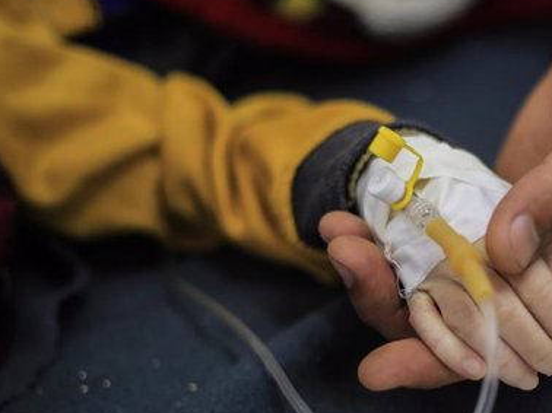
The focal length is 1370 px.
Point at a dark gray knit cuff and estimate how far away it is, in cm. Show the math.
Location: (333, 175)
Endpoints: (297, 225), (374, 123)
Size in the image = sqrt((374 - 297)**2 + (225 - 123)**2) = 128 px
True size ~ 5.7 cm
Distance from the camera = focal length * true size / size in the image = 1370 * 5.7 / 128 = 61.0 cm
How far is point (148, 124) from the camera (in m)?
0.695
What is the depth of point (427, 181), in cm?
57.7
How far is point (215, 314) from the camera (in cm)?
67.9
